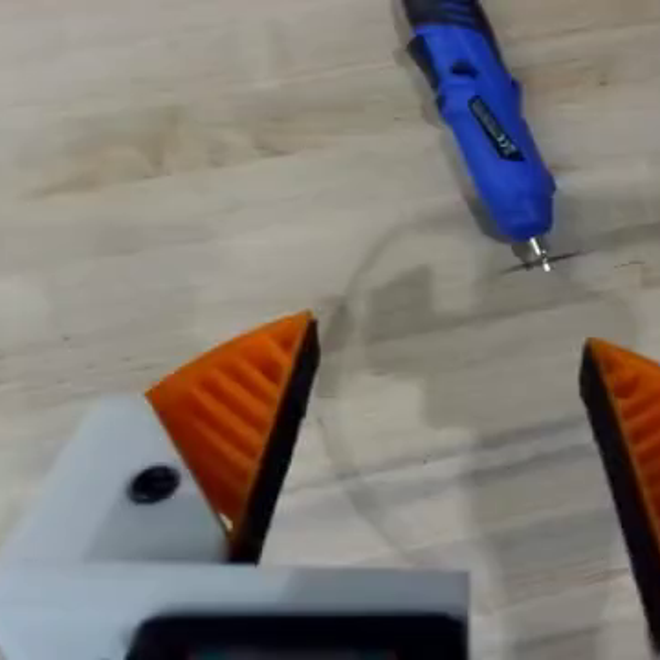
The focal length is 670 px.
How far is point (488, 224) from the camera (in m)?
0.464
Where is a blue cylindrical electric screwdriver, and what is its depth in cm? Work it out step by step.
Location: (453, 48)
Edge pixels: (458, 144), (521, 113)
Apparent size = sqrt((521 - 458)**2 + (144 - 113)**2) = 70 px
Real size ~ 4.4 cm
Distance from the camera = focal length * real size / apparent size = 670 * 4.4 / 70 = 42.1 cm
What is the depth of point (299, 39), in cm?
45.2
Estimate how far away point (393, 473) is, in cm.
46.4
